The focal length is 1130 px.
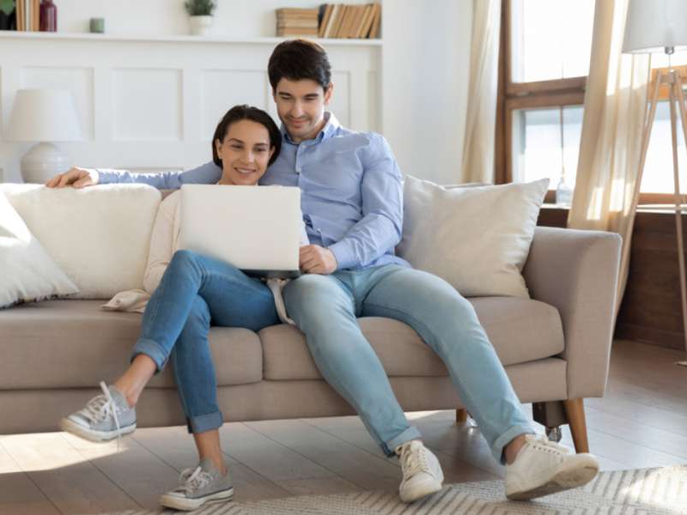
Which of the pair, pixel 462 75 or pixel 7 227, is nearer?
pixel 7 227

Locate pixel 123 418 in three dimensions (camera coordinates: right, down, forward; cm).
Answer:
(-46, 33, 233)

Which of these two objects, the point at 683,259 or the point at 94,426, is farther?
the point at 683,259

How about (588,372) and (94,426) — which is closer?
(94,426)

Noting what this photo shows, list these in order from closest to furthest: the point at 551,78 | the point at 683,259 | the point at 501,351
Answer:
the point at 501,351
the point at 683,259
the point at 551,78

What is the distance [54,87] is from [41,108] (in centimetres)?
44

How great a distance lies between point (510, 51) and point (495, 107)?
1.03ft

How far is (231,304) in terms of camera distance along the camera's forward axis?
103 inches

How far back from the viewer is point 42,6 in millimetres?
5811

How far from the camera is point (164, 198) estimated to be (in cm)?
321

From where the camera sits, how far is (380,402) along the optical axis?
2.46 meters

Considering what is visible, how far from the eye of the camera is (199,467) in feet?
8.10

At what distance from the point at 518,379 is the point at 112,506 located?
1.02 metres

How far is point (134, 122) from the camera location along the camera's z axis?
5999mm

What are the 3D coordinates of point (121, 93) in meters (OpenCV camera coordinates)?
(-1.18, -0.87, 5.97)

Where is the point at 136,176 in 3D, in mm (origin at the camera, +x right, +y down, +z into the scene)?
(-603, -236, 3270)

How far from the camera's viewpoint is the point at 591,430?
3.25 m

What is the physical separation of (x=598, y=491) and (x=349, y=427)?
93cm

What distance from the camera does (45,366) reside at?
2.51 m

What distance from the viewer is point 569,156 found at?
566cm

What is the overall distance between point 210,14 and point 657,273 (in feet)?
9.01

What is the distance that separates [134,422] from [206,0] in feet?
13.2

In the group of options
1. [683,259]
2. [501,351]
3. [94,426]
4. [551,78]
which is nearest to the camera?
[94,426]
